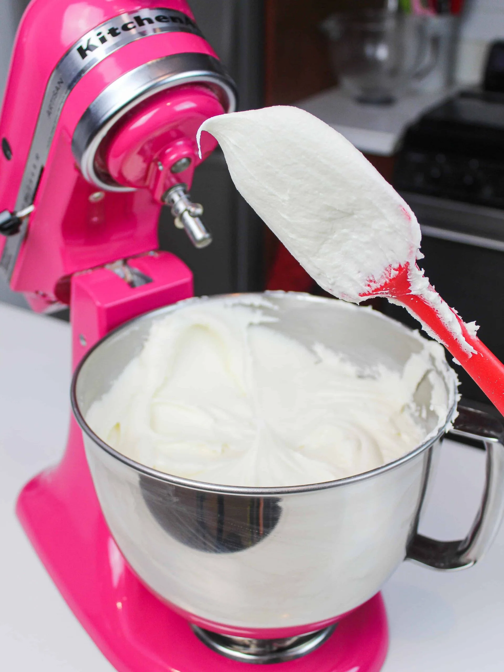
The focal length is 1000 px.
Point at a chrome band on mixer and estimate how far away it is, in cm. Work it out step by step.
Pixel: (138, 93)
Edge pixels: (72, 150), (213, 57)
Size in pixels = √((213 − 72)² + (150 − 57)²) = 169 px
Physical size ≈ 10.4 cm
Depth = focal length × physical size ÷ size in pixels = 1000 × 10.4 ÷ 169 = 61.5 cm
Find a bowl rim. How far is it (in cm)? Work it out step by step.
Pixel: (247, 489)
Edge pixels: (70, 398), (446, 430)
Size in pixels = √((446 − 70)² + (430 − 398)²) = 377 px
Physical size ≈ 20.1 cm
Depth = focal length × physical size ÷ size in pixels = 1000 × 20.1 ÷ 377 = 53.3 cm
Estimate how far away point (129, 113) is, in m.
0.62
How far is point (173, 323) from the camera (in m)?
0.70
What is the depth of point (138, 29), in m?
0.62
